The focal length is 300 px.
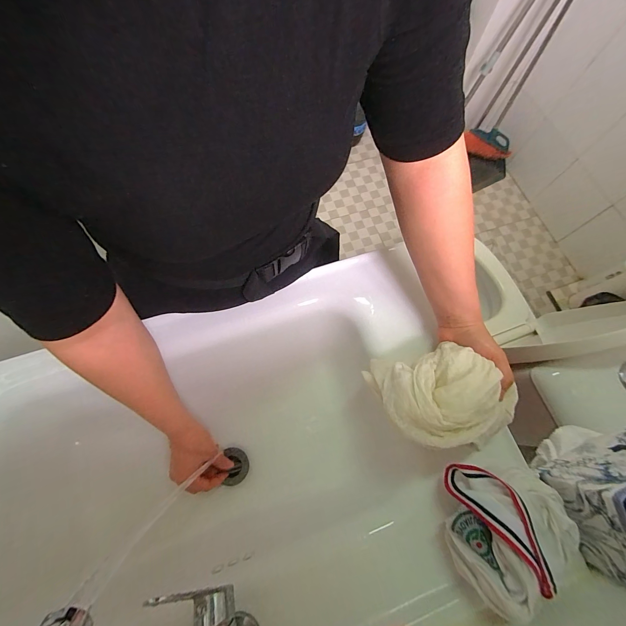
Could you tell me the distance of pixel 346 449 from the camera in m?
0.47

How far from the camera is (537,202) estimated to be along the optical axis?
148.6cm

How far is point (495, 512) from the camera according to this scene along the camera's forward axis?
1.029 feet

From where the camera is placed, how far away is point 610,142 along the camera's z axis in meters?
1.20

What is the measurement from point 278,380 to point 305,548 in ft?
0.81

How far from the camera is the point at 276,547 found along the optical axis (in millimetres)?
429

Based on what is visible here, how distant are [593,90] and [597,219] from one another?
495 millimetres

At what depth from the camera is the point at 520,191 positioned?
5.026 feet

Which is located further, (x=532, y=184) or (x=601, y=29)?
(x=532, y=184)

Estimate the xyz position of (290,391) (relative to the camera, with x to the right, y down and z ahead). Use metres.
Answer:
(-0.040, 0.139, 0.531)

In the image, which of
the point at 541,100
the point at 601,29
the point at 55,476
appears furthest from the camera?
the point at 541,100

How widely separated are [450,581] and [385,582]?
0.259 ft

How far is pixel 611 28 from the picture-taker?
40.58 inches

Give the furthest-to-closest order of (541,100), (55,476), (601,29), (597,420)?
(541,100) → (601,29) → (597,420) → (55,476)

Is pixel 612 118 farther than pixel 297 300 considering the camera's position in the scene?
Yes

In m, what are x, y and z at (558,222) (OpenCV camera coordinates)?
(1.166, -0.429, 1.428)

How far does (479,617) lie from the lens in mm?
325

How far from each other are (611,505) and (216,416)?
532 millimetres

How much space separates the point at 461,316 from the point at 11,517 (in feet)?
2.12

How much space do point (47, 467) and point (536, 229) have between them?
193.2cm

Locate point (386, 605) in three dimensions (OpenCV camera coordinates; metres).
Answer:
(0.089, 0.351, 0.361)

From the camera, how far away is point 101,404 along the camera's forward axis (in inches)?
18.98

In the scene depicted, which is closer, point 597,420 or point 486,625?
point 486,625
